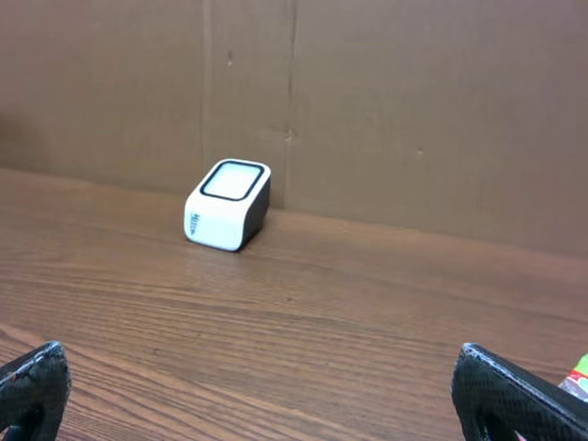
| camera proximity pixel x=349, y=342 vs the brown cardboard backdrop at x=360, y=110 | Pixel x=349, y=342. |
